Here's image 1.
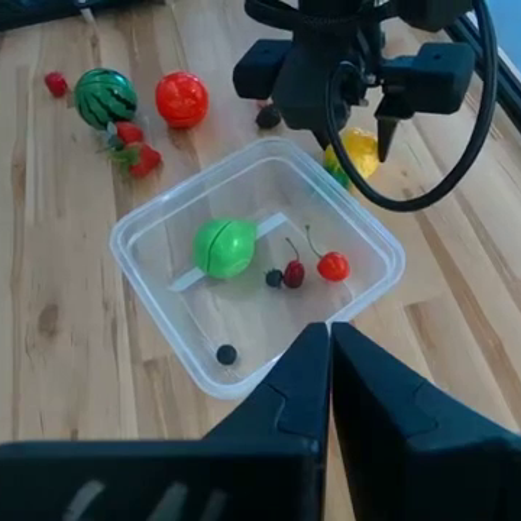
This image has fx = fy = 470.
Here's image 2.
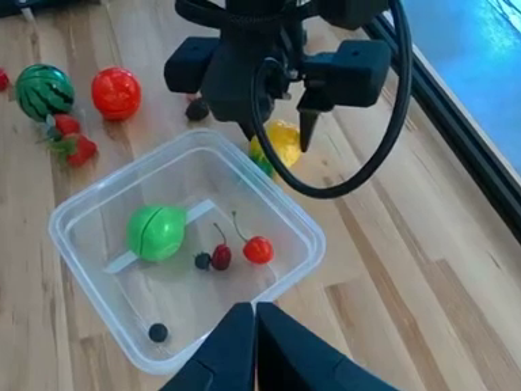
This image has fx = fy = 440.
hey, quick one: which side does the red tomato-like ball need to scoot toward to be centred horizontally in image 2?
Right

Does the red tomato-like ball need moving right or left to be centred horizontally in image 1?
Right

